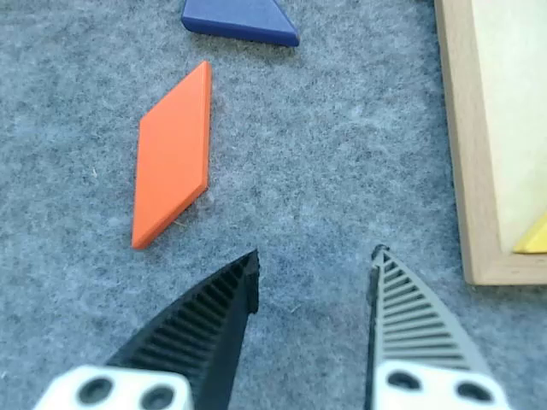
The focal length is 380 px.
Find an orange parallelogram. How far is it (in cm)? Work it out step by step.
Position in the image: (172, 154)
Endpoints: (137, 153), (208, 157)
Apparent span = √((208 - 137)² + (157 - 153)²) = 71 px
Real span ≈ 2.7 cm
Depth = focal length · real span / apparent span = 380 · 2.7 / 71 = 14.5 cm
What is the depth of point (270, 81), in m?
0.148
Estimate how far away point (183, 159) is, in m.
0.139
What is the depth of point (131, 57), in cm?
15.8
